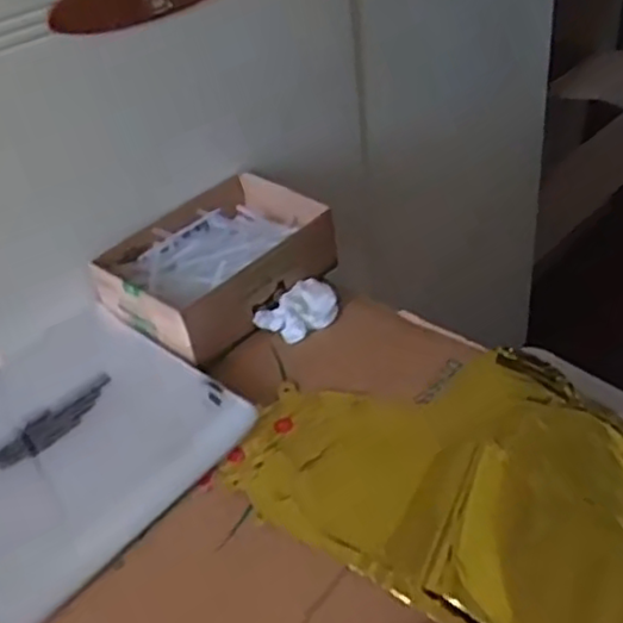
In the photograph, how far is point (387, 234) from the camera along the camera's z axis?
4.779 feet

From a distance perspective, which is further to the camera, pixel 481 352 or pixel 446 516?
pixel 481 352

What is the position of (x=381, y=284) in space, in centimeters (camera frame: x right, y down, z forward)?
(14.1, -5.6, 148.8)

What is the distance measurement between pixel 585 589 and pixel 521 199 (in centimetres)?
97.9

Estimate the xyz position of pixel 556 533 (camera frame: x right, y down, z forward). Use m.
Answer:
(0.169, 0.150, 0.524)

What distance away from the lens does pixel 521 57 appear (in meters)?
1.200

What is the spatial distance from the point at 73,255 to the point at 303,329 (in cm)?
21.7

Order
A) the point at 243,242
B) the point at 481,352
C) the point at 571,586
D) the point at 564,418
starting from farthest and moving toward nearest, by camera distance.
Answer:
the point at 243,242, the point at 481,352, the point at 564,418, the point at 571,586

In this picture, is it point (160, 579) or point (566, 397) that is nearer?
point (160, 579)

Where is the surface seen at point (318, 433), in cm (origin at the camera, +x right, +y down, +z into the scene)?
(0.9, 9.1, 60.7)

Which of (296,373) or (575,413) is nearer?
(575,413)

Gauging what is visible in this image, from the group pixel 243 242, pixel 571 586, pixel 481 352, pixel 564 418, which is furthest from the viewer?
pixel 243 242

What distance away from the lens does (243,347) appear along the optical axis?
685 millimetres

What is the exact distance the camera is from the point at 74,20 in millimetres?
596

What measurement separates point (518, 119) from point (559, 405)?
31.91 inches

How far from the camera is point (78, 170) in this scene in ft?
2.338

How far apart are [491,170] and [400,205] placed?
0.192 metres

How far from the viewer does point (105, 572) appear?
0.557 m

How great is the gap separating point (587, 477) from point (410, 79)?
0.965 m

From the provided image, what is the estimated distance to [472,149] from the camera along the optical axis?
1.347 metres

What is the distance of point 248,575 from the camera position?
1.754 ft

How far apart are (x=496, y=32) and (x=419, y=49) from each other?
16.3 centimetres

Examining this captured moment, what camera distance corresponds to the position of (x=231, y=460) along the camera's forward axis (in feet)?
1.976
